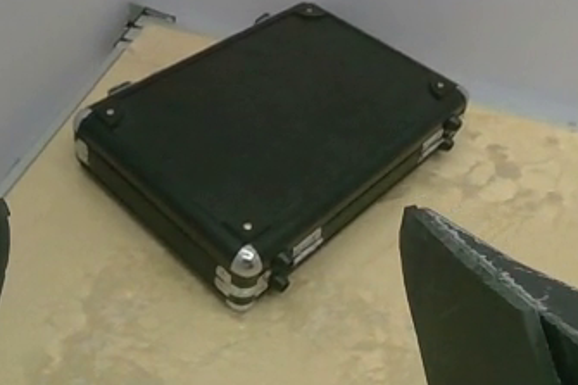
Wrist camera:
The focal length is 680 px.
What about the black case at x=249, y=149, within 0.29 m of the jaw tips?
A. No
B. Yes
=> A
